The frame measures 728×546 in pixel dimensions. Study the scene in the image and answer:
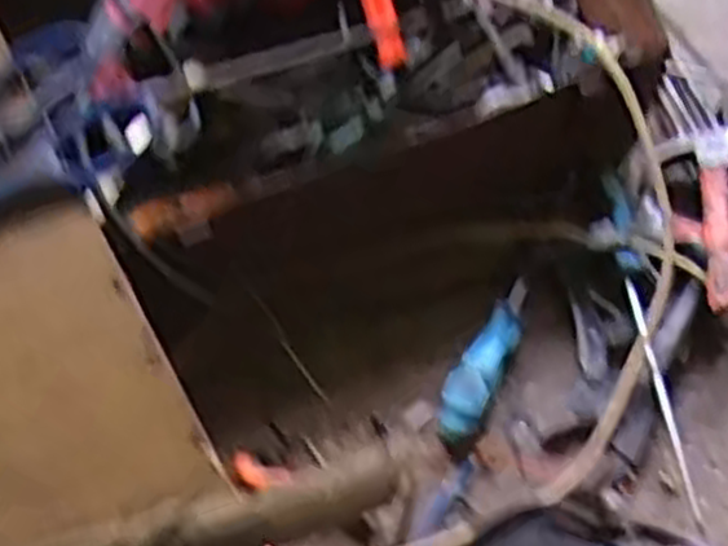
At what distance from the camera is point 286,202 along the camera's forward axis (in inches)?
28.43

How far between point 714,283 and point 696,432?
0.368 ft

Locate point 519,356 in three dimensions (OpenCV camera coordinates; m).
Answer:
(0.118, 0.063, 0.777)

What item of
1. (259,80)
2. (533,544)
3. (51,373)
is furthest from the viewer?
(259,80)

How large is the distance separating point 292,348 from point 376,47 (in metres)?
0.237

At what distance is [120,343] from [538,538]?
362mm

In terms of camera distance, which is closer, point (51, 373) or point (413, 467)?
point (51, 373)

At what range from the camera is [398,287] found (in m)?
0.775

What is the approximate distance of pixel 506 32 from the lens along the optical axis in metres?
0.812

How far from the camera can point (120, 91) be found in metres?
0.702

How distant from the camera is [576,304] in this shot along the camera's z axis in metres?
0.795

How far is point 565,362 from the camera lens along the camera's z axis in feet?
2.547

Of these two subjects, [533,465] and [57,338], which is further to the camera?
[533,465]

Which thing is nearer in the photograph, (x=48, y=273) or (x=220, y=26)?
(x=48, y=273)

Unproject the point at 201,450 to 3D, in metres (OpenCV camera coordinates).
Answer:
(-0.064, 0.070, 0.399)

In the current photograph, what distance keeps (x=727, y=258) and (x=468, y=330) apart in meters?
0.203

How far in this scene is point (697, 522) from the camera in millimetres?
733

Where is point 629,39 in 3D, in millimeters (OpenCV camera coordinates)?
(200, -176, 776)

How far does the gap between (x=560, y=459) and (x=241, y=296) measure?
25.8 centimetres

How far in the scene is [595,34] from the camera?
797 millimetres

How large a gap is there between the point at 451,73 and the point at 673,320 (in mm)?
255

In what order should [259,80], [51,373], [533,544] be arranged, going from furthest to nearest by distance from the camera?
[259,80]
[533,544]
[51,373]

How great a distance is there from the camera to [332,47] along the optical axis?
0.762 meters
